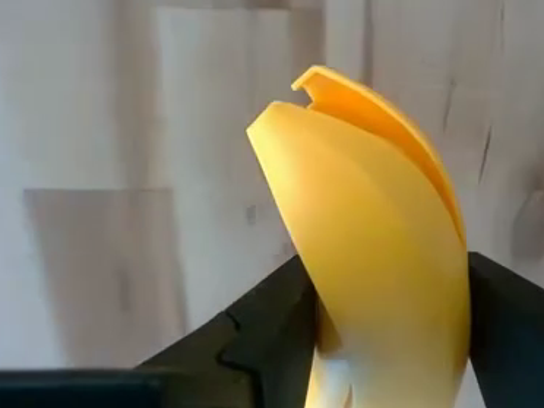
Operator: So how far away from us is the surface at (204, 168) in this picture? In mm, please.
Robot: 134 mm.
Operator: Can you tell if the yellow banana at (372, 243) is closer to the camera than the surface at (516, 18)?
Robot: Yes.
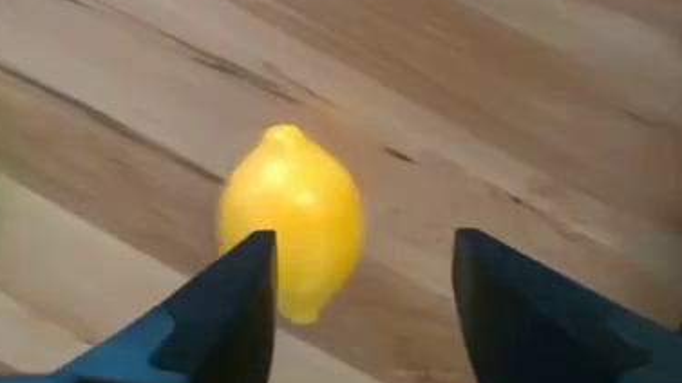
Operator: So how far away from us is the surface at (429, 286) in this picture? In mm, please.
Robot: 205 mm.
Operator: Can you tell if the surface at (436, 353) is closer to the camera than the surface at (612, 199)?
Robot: No.
